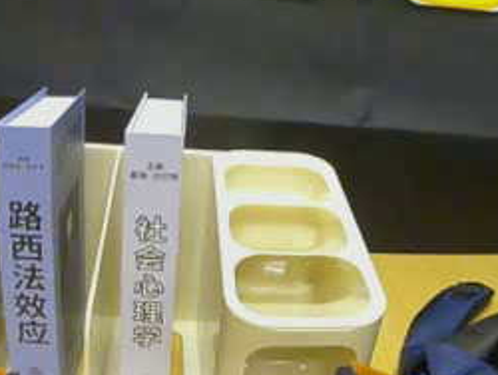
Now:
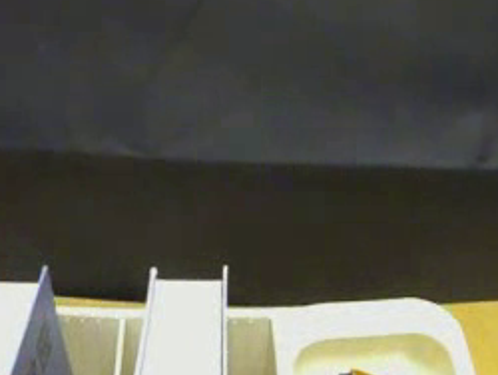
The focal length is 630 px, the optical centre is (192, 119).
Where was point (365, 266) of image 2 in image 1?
hidden
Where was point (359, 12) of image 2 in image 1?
[283, 18]
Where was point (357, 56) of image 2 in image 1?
[278, 48]
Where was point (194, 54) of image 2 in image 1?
[167, 42]
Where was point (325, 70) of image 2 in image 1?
[256, 57]
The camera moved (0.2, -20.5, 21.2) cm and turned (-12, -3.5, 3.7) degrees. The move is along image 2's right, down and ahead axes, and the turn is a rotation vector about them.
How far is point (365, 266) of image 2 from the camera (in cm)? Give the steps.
In image 1: hidden, so can't triangulate
Estimated depth ≈ 59.2 cm
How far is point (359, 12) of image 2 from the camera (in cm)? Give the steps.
In image 1: (283, 18)
Lens distortion: too large to triangulate
Estimated depth ≈ 50.0 cm
